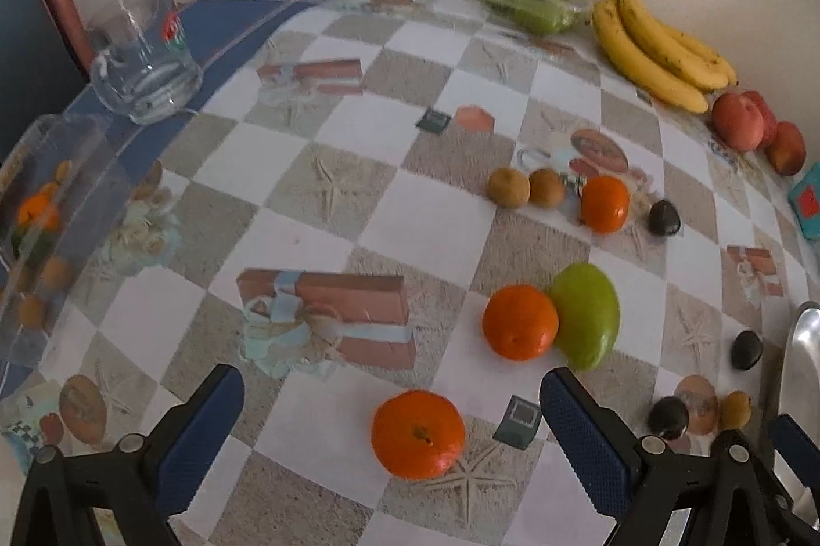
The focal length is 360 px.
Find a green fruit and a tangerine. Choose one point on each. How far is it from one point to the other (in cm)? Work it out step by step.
Green fruit: pixel (584, 295), depth: about 15.2 cm
Tangerine: pixel (520, 319), depth: about 15.1 cm
Difference across the image: about 3.6 cm
Depth difference = 15.2 - 15.1 = 0.1 cm
Distance = sqrt(difference across the image^2 + depth difference^2) = sqrt(3.6^2 + 0.1^2) = 3.6 cm
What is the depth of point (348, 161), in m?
0.228
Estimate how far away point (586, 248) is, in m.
0.202
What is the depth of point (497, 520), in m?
0.137
